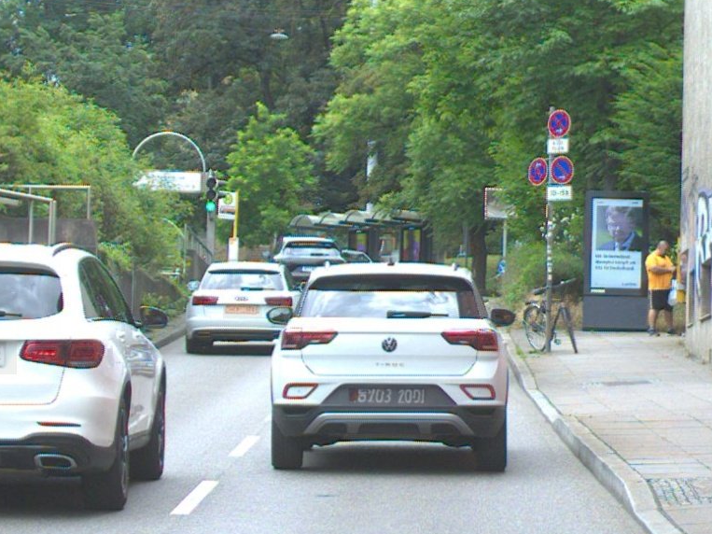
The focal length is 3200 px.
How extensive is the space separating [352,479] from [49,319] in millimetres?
4498

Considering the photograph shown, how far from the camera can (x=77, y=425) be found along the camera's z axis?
18391 millimetres

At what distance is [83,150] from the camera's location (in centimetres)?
4975

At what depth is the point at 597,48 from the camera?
6000 centimetres

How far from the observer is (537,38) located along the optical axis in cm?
6642

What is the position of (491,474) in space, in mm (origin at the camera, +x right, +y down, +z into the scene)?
(982, 1497, 23160)

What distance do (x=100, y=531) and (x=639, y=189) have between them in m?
42.1

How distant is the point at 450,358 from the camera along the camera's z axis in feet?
74.7

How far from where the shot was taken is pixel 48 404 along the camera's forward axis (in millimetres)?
18348

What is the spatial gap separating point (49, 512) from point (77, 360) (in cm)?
132

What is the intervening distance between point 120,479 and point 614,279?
135 feet

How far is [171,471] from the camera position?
72.2ft

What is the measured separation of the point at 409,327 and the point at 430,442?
1.07m

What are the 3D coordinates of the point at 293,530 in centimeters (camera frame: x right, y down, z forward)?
(-35, 149, 1818)

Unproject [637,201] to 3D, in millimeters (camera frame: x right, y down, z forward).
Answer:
(5253, -1211, 59479)

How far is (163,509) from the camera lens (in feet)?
64.1

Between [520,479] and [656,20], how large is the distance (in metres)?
37.6

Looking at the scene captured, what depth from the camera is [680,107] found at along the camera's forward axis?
50.2 metres
